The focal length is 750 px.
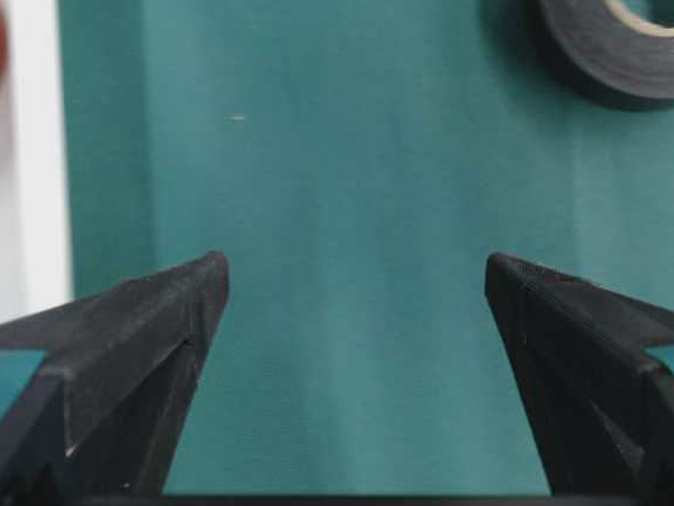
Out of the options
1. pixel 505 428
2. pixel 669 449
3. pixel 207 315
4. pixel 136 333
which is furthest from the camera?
pixel 505 428

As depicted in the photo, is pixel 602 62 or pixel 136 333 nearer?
pixel 136 333

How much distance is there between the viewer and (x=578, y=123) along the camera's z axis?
217 mm

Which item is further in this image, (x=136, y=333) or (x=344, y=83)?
(x=344, y=83)

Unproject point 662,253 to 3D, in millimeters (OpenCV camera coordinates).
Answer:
(94, 0, 216)

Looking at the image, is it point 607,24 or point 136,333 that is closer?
point 136,333

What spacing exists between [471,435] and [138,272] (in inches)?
4.20

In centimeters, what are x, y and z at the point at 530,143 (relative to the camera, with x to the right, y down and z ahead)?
(5.6, -3.2, 21.8)

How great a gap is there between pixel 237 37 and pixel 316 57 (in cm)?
2.4

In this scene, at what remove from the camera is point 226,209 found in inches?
8.62

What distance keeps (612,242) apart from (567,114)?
0.129ft

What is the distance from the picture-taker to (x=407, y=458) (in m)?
0.215

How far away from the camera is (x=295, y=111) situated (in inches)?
8.64

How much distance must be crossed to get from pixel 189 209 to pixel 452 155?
0.257 ft

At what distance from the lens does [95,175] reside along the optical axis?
8.65 inches

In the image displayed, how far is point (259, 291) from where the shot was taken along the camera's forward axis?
21.8 centimetres

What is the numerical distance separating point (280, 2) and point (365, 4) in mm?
25

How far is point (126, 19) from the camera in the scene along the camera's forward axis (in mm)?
221

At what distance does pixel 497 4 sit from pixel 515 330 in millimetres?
114

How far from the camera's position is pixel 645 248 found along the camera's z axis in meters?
0.216

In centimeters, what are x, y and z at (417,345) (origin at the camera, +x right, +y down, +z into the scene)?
(2.3, 2.7, 21.7)

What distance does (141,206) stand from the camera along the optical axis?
0.720ft

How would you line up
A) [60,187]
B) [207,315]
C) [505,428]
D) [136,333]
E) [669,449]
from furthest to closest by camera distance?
[505,428], [60,187], [207,315], [136,333], [669,449]
